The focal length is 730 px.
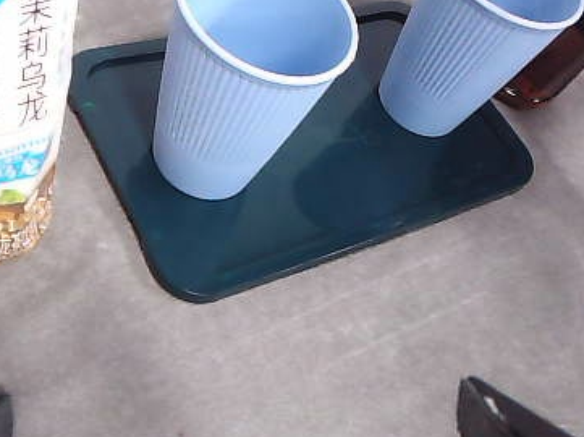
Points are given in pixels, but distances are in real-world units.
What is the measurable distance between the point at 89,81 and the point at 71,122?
0.089 ft

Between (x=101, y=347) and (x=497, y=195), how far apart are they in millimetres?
261

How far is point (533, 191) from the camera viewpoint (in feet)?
1.58

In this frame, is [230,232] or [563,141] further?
[563,141]

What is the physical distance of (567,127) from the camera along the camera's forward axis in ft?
1.74

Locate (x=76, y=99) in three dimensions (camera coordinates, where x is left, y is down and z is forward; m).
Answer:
(0.114, -0.063, 0.383)

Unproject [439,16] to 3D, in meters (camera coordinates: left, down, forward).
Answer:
(-0.078, -0.107, 0.400)

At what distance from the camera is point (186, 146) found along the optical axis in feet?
1.13

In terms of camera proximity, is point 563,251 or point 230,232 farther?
point 563,251

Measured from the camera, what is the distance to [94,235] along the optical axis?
352 millimetres

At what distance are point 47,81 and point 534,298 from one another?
0.31 metres

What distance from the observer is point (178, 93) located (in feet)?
1.07

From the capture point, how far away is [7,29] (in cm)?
21.0

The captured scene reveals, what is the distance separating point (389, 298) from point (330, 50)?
0.452 feet

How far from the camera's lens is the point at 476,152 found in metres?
0.48

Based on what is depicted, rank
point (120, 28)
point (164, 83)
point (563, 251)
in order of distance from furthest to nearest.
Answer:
point (563, 251) → point (120, 28) → point (164, 83)

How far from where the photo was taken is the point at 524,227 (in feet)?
1.52

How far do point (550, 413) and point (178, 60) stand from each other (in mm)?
262

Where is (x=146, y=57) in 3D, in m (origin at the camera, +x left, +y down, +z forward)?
(0.083, -0.092, 0.416)

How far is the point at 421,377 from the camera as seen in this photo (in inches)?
14.86

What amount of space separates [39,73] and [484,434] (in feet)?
0.60

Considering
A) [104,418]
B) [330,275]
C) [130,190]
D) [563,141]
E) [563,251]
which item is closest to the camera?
[104,418]
